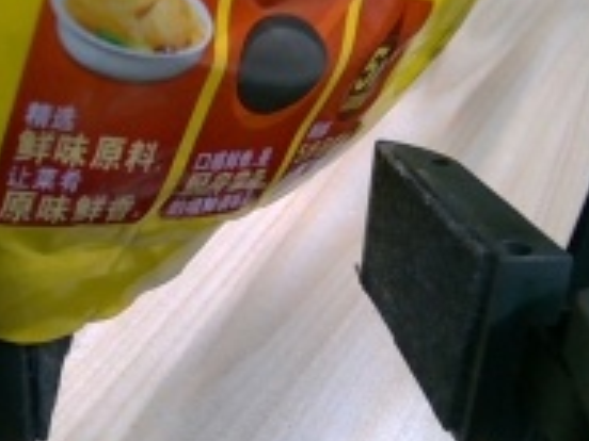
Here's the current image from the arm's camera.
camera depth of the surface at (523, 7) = 328 millimeters
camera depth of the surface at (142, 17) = 60 millimeters
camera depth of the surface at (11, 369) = 82 millimeters
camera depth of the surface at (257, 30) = 68 millimeters
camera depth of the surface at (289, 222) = 209 millimeters
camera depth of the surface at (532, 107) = 288 millimeters
